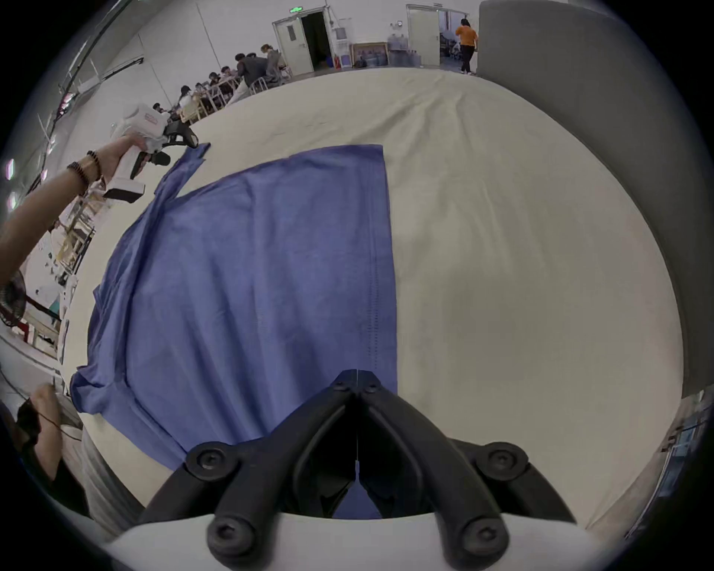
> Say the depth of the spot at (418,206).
Its depth is about 0.180 m.
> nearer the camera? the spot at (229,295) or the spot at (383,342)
The spot at (383,342).
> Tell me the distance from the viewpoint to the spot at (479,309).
Approximately 0.133 m.
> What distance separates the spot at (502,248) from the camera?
0.151 m, roughly.
